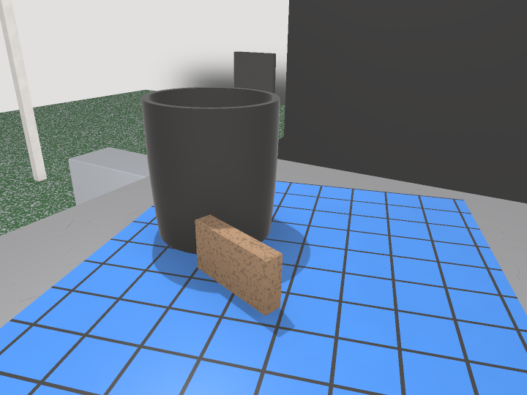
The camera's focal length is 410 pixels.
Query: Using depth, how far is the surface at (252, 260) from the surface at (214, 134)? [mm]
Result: 88 millimetres.
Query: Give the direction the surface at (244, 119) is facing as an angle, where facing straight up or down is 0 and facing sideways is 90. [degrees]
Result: 90°.
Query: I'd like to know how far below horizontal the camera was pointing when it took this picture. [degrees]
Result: 23°.
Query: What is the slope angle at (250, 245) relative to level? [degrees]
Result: 1°.
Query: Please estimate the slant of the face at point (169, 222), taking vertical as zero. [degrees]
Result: 4°.
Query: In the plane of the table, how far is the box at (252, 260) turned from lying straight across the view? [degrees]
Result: 47°.
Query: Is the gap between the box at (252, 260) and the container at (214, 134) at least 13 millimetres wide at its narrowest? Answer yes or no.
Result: No.
